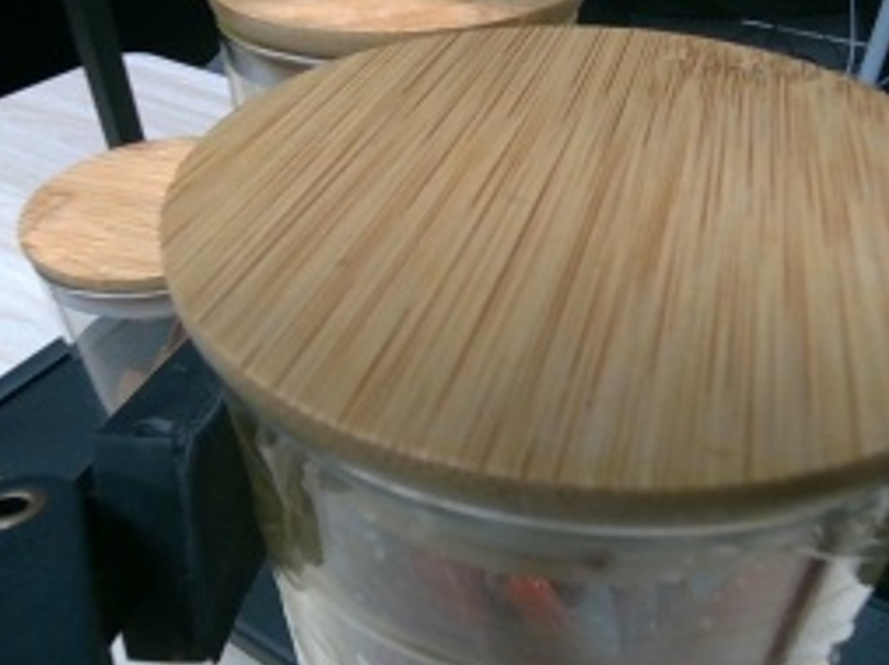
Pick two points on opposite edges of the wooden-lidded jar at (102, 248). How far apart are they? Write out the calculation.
Physical size ≈ 6.5 cm
Endpoints: (95, 389), (108, 151)
Size in pixels = √((108 − 95)² + (389 − 151)²) = 238 px
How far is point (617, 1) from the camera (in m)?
2.039
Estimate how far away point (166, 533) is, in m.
0.066
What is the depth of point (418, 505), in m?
0.046
